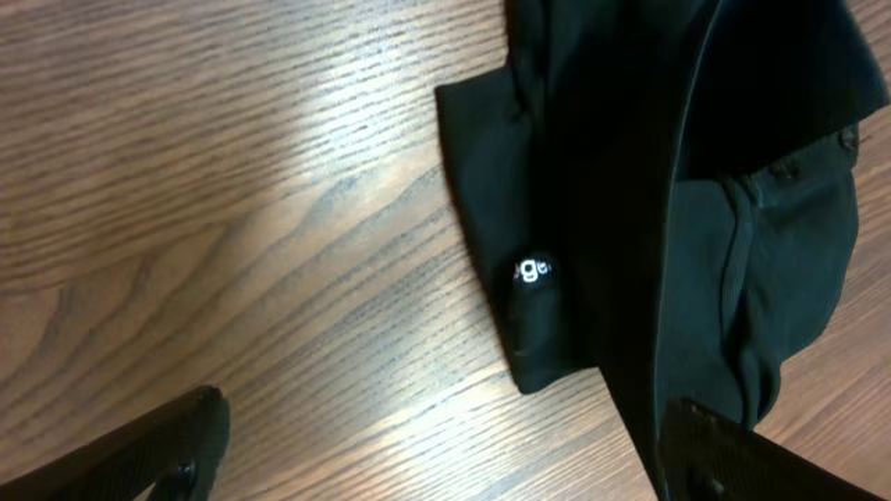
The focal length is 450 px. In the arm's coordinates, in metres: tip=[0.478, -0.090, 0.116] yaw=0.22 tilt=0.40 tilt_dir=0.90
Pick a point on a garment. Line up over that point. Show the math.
Garment: pixel (713, 263)
Where the gripper would land: (362, 272)
Error right in the picture ≈ 0.196 m
Error up in the picture ≈ -0.005 m
Picture right, in the arm's axes = (cos(yaw), sin(yaw)) = (cos(0.22), sin(0.22)) = (0.976, 0.218)
Picture up, in the arm's axes = (-sin(yaw), cos(yaw)) = (-0.218, 0.976)
Move = error right × picture right + error up × picture up = 0.196 × (0.976, 0.218) + (-0.005) × (-0.218, 0.976) = (0.192, 0.038) m
Goal = tip + move = (0.478, -0.090) + (0.192, 0.038) = (0.670, -0.052) m
Length of the move = √(0.192² + 0.038²) = 0.196 m
Lined up to begin with (within 0.02 m)? 0.196 ≥ 0.02, so no
